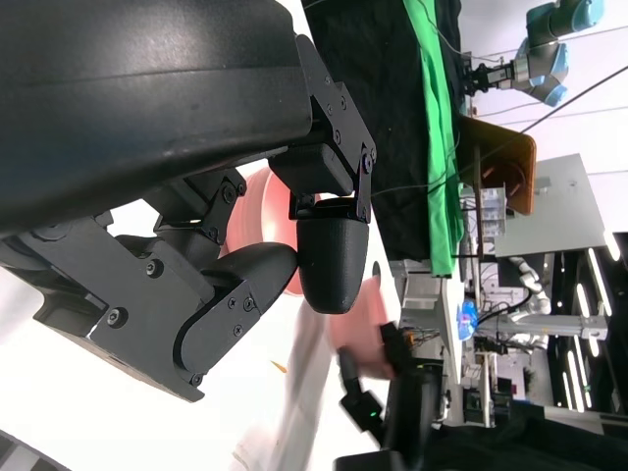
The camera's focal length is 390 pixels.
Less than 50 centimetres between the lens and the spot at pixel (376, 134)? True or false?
False.
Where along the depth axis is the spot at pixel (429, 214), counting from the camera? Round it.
107 centimetres.
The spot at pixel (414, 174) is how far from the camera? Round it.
101 centimetres.
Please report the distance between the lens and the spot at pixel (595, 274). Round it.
376 centimetres.
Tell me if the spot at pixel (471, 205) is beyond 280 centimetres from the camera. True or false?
False.
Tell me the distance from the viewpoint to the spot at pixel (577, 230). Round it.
143 centimetres.
